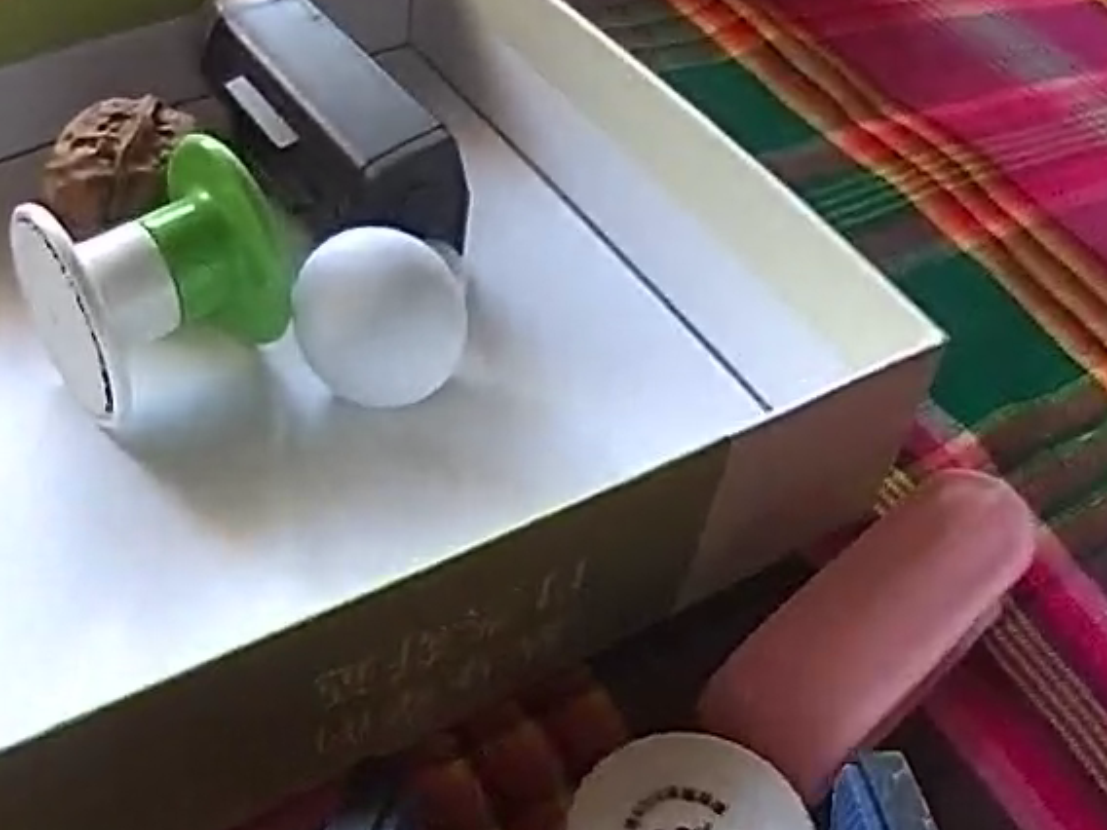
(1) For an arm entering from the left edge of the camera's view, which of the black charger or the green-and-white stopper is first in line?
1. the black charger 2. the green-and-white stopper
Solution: 2.
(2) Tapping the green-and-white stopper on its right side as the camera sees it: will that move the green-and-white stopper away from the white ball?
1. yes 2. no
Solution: 1.
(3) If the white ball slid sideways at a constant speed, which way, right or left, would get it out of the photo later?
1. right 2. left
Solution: 1.
